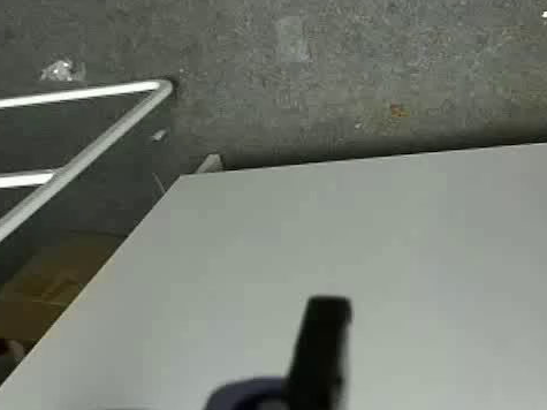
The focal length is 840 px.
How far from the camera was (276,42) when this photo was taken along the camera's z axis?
126.8cm

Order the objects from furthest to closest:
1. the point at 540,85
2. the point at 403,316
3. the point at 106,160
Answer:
the point at 106,160 > the point at 540,85 > the point at 403,316

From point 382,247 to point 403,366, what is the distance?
23.7 cm

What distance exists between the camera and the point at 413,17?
1189 millimetres

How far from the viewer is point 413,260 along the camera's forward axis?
35.71 inches

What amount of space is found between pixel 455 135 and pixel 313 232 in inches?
13.65

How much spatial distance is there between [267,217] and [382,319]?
319 millimetres

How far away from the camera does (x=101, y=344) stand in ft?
2.953

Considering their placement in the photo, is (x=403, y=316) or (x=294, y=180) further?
(x=294, y=180)

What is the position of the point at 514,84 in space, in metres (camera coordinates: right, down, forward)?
(0.345, -0.174, 1.188)

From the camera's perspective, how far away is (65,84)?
4.588 feet

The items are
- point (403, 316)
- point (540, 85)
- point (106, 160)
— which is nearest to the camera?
point (403, 316)

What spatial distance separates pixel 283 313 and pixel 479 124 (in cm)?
52.1

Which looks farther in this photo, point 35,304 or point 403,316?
point 35,304

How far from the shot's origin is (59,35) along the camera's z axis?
4.456ft

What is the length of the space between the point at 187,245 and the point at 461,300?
0.389m

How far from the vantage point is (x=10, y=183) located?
3.795 ft

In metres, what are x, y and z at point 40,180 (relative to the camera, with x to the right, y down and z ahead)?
(-0.292, -0.030, 1.140)

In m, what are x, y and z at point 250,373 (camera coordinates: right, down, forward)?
(-0.020, 0.157, 0.789)

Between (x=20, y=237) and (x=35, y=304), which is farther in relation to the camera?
(x=20, y=237)

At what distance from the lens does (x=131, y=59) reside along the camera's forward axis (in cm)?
134.4

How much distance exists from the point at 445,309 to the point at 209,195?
48.8 centimetres

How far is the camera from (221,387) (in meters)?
0.770
